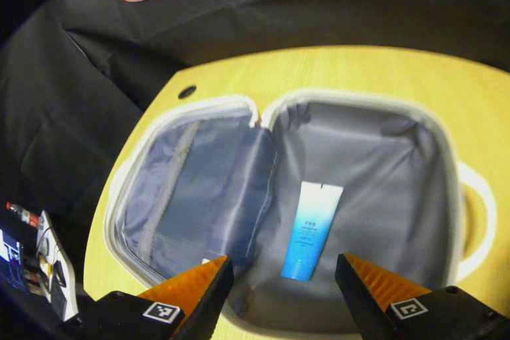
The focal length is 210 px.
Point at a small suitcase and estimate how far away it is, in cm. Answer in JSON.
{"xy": [433, 150], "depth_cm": 19.4}
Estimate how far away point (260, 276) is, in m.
0.20
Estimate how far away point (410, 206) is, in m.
0.20
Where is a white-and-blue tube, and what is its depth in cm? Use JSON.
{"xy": [311, 230], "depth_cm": 21.0}
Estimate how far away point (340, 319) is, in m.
0.16
